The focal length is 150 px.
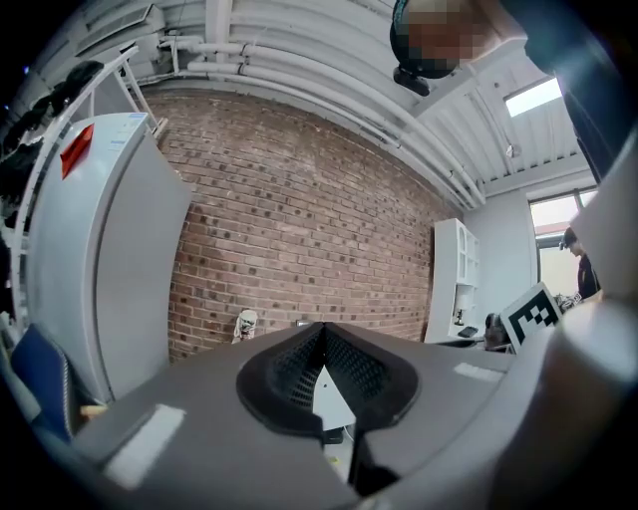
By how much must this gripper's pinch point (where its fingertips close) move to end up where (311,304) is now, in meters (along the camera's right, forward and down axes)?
(-0.063, 0.790, 0.269)

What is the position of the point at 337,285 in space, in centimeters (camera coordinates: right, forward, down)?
(11.1, 97.4, 21.9)

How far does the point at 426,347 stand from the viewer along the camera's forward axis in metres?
0.063

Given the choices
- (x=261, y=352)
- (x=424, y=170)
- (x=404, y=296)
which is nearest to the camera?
(x=261, y=352)

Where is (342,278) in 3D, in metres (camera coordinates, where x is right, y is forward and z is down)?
(0.146, 0.992, 0.176)

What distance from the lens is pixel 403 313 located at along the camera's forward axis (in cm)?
119.8

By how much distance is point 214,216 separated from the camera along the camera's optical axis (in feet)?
2.387

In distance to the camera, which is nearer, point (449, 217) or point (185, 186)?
point (185, 186)

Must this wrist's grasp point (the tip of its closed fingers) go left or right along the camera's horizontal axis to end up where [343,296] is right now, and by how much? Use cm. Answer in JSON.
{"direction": "right", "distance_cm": 14.6}

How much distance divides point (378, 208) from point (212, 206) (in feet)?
3.832

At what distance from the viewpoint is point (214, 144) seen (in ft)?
2.382

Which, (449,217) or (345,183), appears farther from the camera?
(449,217)

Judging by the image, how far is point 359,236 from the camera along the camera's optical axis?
42.04 inches

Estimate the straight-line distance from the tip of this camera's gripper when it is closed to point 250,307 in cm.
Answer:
81.0

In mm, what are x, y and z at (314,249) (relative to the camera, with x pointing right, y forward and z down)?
(-37, 934, -17)

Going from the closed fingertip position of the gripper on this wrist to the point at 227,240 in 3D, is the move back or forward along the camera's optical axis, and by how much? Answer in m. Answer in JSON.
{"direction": "forward", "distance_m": 0.639}

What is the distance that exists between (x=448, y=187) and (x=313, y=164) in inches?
72.23

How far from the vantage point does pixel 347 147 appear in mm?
1107

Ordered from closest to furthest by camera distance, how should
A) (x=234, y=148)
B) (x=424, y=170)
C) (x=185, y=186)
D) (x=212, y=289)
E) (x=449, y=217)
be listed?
(x=185, y=186), (x=212, y=289), (x=234, y=148), (x=424, y=170), (x=449, y=217)

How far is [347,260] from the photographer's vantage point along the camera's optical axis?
1.016 meters

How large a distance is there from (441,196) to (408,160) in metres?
0.783

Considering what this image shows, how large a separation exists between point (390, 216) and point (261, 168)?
1.059 m

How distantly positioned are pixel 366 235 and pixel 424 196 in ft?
3.482

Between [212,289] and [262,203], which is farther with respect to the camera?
[262,203]

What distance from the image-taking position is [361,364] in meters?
0.068

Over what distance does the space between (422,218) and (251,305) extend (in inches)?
67.86

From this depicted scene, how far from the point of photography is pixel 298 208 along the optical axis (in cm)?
91.3
